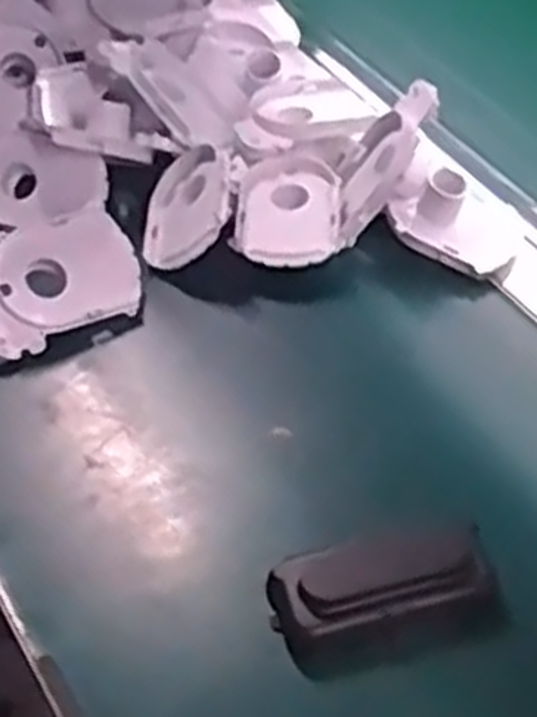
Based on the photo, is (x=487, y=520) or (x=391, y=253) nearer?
(x=487, y=520)

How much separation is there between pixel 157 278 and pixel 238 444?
0.14m

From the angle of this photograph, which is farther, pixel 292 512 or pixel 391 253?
pixel 391 253

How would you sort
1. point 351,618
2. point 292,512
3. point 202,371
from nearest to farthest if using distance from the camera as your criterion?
point 351,618, point 292,512, point 202,371

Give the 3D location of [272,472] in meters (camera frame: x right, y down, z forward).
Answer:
(0.002, 0.060, 0.538)

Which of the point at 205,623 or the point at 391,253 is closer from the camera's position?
the point at 205,623

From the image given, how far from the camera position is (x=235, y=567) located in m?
0.51

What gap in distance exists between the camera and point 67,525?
1.745ft

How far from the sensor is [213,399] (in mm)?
582

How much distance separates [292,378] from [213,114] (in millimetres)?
208

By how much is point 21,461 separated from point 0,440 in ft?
0.07

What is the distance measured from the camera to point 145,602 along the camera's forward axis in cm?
50.3

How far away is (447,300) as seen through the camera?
64.1cm

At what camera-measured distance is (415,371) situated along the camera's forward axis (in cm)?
60.7

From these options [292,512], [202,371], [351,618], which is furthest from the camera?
[202,371]

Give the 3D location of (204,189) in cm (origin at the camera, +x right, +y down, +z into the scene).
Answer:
(-3.9, -10.3, 65.4)

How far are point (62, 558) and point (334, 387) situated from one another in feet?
0.59

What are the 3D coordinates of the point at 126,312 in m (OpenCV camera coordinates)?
(-0.085, -0.027, 0.628)

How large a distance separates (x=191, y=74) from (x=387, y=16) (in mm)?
954

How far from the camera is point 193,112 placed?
0.69 meters

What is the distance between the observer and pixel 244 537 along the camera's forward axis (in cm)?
52.0

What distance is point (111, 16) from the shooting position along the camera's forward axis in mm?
754

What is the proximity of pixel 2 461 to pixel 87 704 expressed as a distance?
0.496 feet
